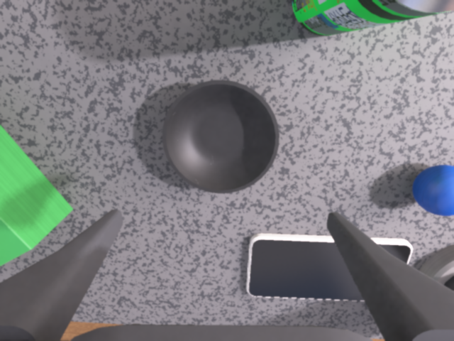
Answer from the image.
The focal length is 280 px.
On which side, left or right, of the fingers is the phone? right
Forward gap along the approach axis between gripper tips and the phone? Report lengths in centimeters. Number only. 12.5
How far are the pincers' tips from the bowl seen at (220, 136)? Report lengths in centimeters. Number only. 13.5
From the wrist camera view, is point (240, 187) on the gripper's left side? No
